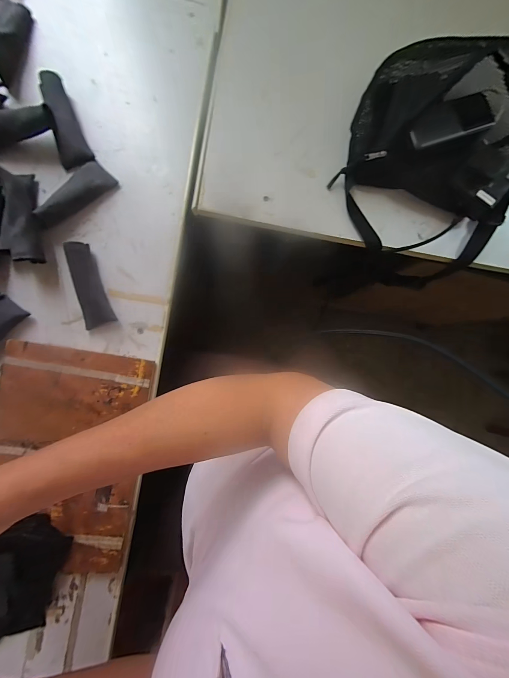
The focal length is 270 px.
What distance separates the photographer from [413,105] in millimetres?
348

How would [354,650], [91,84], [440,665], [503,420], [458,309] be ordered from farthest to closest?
[503,420], [458,309], [91,84], [354,650], [440,665]

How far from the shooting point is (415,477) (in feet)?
0.41

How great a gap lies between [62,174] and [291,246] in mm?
580

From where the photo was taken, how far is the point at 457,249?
0.42 meters

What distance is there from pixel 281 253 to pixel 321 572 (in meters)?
0.78

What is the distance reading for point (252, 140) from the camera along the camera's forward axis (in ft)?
1.27

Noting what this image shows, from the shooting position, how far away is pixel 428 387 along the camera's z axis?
1245 mm

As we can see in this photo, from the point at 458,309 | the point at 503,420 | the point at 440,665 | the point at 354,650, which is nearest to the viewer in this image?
the point at 440,665

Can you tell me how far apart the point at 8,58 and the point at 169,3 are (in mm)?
231

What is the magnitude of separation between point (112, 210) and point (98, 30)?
0.26 meters

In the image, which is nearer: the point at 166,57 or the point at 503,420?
the point at 166,57

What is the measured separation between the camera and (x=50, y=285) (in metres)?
0.36

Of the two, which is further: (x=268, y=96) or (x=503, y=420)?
(x=503, y=420)

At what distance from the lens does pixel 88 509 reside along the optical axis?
1.136 ft

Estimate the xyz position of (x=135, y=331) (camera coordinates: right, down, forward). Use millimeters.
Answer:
(-162, -10, 367)

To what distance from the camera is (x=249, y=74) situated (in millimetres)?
391

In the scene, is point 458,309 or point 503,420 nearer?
point 458,309

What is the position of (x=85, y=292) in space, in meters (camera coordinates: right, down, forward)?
(-0.220, -0.061, 0.351)

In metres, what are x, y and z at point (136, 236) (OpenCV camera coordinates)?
(-0.165, -0.144, 0.375)

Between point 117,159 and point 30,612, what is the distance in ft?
1.96

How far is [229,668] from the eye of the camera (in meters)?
0.15

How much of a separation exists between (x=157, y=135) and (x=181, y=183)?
0.244 ft
